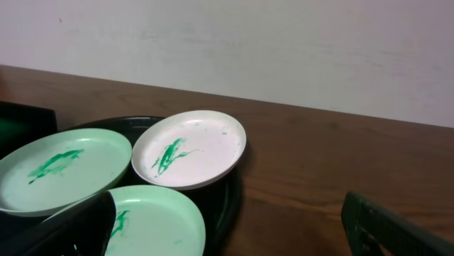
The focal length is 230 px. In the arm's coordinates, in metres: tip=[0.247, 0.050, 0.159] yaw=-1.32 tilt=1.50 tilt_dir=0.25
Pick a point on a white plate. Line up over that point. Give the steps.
White plate: at (189, 156)
Where the gripper would land: below the picture
Error right in the picture ~ -0.059 m
Error up in the picture ~ 0.236 m
Picture right, in the arm's axes = (cos(yaw), sin(yaw)) = (cos(-1.32), sin(-1.32)) = (0.248, -0.969)
Picture up, in the arm's axes = (-sin(yaw), cos(yaw)) = (0.969, 0.248)
Move = error right * picture right + error up * picture up = -0.059 * (0.248, -0.969) + 0.236 * (0.969, 0.248) = (0.214, 0.116) m
New position = tip + move = (0.247, 0.050) + (0.214, 0.116) = (0.461, 0.166) m
Distance to move = sqrt(0.214**2 + 0.116**2) = 0.243 m
Already lined up (within 0.02 m)? 0.243 >= 0.02, so no
